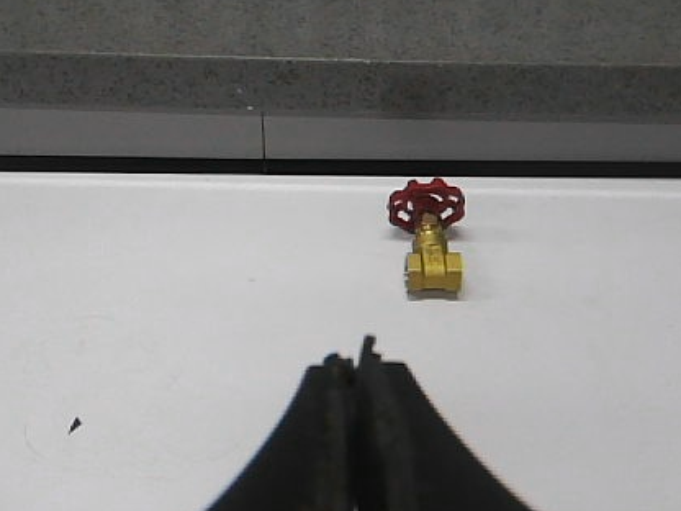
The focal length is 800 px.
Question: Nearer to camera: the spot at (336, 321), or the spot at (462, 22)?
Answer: the spot at (336, 321)

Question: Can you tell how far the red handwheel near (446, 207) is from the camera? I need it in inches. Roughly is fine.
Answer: about 21 in

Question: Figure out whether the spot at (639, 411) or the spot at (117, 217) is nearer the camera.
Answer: the spot at (639, 411)

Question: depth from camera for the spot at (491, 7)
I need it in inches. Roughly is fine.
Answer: about 24 in

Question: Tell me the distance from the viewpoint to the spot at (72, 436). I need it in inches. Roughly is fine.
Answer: about 17 in

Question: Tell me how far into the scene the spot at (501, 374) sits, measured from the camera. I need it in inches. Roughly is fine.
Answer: about 18 in

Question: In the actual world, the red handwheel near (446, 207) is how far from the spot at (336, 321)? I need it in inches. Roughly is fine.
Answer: about 4 in

